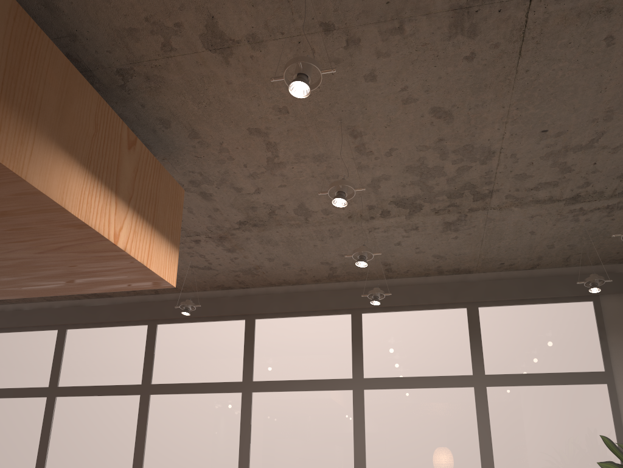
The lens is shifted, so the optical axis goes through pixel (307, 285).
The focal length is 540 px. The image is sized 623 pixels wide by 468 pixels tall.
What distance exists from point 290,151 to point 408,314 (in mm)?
2299

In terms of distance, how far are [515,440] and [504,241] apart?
5.23ft

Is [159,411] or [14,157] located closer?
[14,157]

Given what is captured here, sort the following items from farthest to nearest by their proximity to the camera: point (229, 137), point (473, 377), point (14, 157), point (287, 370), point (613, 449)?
point (287, 370) → point (473, 377) → point (613, 449) → point (229, 137) → point (14, 157)

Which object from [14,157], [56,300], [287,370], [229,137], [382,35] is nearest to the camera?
[14,157]

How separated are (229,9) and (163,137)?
965mm

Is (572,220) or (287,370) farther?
(287,370)

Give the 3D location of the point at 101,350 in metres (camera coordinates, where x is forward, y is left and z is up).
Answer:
(5.38, 2.06, -0.64)

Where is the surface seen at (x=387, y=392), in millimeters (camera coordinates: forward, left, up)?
(4628, -686, -911)

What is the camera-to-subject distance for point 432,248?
4.28 metres

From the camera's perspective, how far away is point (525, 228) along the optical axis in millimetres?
3914

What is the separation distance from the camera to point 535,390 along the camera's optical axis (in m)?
4.37

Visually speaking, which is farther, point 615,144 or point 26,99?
point 615,144

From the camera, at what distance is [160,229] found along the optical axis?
269cm

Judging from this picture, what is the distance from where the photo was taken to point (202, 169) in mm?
3176

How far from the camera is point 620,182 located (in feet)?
10.8

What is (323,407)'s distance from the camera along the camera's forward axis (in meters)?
4.71

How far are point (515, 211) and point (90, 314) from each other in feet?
13.6

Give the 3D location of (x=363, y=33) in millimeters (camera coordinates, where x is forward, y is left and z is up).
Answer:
(2184, -228, 1027)

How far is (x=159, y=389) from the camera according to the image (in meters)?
5.10

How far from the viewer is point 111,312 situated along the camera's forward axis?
17.8 ft

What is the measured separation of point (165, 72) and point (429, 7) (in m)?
1.16

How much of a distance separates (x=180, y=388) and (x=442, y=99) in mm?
3604
